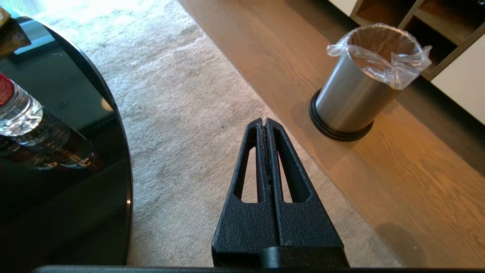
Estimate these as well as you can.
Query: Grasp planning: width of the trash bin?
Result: 22.2 cm
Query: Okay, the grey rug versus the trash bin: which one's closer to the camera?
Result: The trash bin
